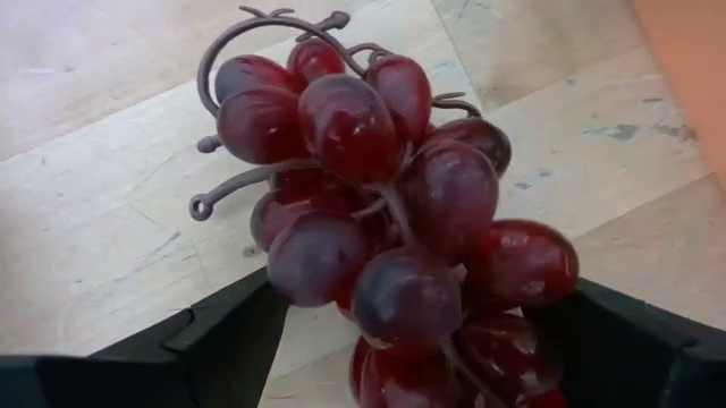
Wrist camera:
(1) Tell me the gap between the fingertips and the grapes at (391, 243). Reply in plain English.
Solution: Distance from the fingertips to the grapes at (391, 243): 3.9 centimeters.
